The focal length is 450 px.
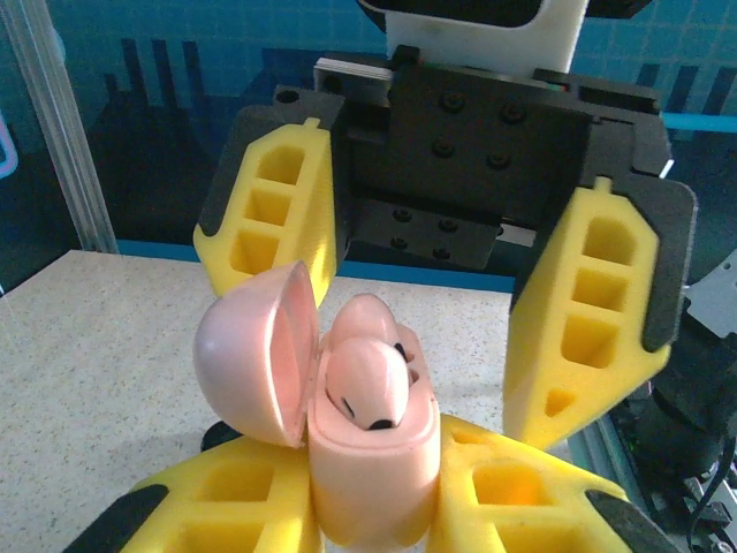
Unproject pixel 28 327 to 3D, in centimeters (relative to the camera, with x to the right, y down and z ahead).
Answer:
(-41.5, 6.3, 54.1)

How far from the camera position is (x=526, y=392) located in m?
0.10

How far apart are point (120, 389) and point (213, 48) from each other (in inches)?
17.17

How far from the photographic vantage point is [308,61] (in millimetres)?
576

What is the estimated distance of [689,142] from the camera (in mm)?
560

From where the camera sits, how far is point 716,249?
0.63 meters

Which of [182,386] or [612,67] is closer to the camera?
[182,386]

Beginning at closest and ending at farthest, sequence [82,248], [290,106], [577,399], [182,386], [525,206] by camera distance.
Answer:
[577,399] < [290,106] < [525,206] < [182,386] < [82,248]

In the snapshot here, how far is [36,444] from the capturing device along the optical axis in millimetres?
404

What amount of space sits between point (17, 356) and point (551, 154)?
1.950 ft

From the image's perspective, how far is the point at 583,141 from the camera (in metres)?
0.11

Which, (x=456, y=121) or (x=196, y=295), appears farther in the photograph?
(x=196, y=295)

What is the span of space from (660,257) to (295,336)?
0.08 meters

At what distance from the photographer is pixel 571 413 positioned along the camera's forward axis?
0.294 ft

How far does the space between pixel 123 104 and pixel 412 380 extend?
0.71 m

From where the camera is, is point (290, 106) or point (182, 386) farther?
point (182, 386)

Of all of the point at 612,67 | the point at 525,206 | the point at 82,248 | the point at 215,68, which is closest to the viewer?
the point at 525,206

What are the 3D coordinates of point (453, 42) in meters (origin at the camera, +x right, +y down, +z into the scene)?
(0.024, -0.066, 0.126)

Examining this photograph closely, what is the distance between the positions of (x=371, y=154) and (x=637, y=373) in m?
0.09

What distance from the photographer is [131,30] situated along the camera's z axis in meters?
0.58

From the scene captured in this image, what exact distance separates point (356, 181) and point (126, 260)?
645 millimetres

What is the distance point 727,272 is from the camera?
32.5cm

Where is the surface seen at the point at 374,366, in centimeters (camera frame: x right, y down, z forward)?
(0.1, 1.3, 6.6)
